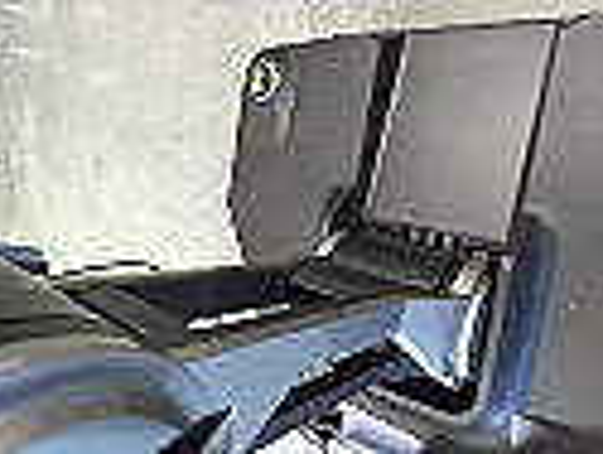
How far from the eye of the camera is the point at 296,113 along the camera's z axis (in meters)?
0.589

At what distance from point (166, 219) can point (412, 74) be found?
939 millimetres

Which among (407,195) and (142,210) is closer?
(407,195)

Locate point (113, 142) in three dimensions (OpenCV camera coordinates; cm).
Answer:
(-60.2, -27.2, 142.1)

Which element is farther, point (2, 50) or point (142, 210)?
point (2, 50)

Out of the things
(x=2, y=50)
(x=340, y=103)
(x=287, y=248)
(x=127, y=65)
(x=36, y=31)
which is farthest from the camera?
(x=2, y=50)

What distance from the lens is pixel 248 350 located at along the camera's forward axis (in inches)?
7.81

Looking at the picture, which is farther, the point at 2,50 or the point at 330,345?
the point at 2,50

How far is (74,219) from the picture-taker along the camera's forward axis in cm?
164.5

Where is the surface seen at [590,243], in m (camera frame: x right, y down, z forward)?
(0.255, 0.015, 0.375)

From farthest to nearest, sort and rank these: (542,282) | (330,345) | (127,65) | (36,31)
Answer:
(36,31) → (127,65) → (542,282) → (330,345)

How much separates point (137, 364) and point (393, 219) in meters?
0.421

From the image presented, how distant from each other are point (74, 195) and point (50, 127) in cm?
29.3

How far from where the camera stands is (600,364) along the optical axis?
0.369 metres

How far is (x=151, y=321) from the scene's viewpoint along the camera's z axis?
205 mm

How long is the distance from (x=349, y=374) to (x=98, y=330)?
0.211 meters

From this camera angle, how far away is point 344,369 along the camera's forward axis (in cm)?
32.4

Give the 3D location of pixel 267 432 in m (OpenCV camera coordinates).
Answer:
(-0.018, 0.112, 0.239)

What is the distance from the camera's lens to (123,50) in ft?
4.319

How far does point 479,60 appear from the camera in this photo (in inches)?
19.10

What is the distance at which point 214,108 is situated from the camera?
1095 millimetres

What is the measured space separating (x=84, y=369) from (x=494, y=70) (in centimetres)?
48.9

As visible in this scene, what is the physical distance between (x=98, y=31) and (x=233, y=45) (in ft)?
2.061
